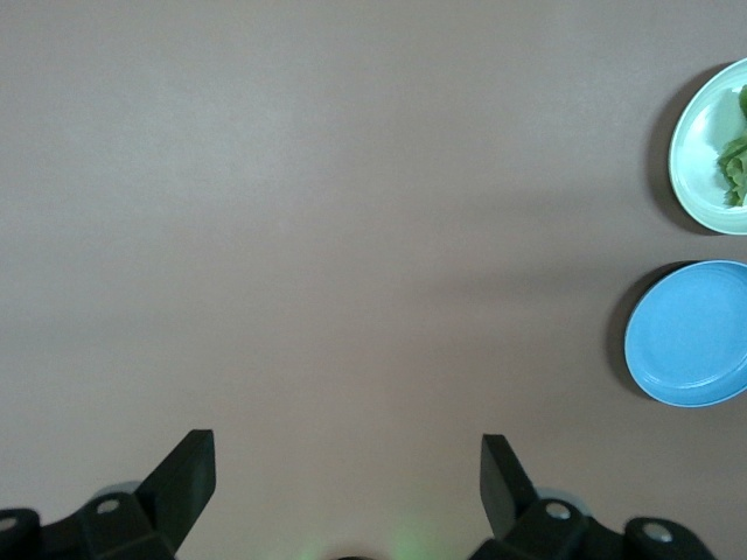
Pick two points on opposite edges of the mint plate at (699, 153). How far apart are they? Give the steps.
True span ≈ 16.0 cm
Edges: (707, 83), (707, 226)
Apparent span = 226 − 83 = 143 px
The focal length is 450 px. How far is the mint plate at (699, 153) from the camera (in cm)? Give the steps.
Depth = focal length × true span / apparent span = 450 × 16.0 / 143 = 50.3 cm
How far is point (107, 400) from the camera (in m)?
0.618
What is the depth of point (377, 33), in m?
0.502
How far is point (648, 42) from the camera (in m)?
0.503
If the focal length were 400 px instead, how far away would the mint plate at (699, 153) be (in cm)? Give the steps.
Depth = focal length × true span / apparent span = 400 × 16.0 / 143 = 44.8 cm
